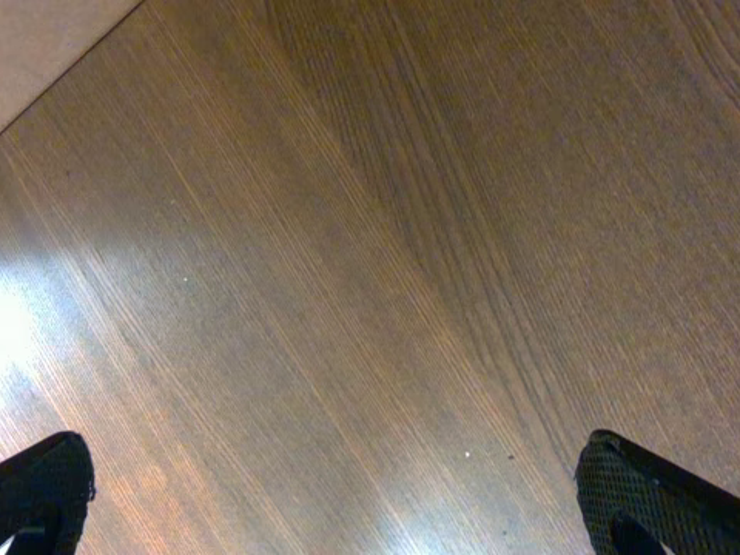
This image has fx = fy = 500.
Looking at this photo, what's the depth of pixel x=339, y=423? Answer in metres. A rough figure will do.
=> 0.32
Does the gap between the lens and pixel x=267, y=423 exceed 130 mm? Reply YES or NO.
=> YES
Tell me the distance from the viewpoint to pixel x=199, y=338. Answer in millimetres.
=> 328
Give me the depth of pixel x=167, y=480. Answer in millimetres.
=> 350
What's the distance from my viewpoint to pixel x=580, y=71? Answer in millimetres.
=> 267
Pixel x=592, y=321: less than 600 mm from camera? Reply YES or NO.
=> YES
